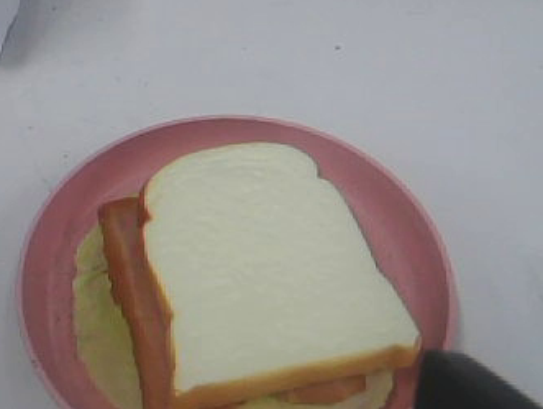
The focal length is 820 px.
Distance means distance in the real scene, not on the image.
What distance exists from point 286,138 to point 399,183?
66mm

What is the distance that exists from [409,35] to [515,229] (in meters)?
0.171

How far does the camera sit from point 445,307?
15.74 inches

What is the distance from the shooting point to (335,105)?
1.716 ft

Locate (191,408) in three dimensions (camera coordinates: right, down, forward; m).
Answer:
(-0.034, 0.085, 0.342)

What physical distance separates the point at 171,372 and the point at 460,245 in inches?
7.45

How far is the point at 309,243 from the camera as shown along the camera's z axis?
15.21 inches

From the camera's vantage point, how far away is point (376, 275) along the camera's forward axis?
380 mm

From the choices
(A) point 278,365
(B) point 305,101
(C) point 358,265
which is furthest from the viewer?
(B) point 305,101

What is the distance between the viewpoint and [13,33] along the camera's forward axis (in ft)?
1.802

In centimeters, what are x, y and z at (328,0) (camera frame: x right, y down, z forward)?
(4.0, -14.6, 59.5)

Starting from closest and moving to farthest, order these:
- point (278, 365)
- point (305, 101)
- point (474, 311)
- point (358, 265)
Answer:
point (278, 365) → point (358, 265) → point (474, 311) → point (305, 101)

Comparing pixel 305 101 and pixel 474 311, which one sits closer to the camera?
pixel 474 311

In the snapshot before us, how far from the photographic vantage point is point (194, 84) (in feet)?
1.732

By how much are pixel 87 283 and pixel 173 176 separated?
0.223 feet

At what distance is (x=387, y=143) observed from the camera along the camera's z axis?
1.657 ft

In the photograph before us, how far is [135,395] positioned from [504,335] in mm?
185

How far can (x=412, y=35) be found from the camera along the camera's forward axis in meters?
0.575

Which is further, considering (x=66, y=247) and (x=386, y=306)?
(x=66, y=247)

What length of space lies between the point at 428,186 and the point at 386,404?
154 millimetres

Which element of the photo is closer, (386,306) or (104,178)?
(386,306)

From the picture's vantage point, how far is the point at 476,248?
457mm

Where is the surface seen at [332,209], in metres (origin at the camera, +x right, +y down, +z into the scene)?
(0.029, 0.002, 0.401)
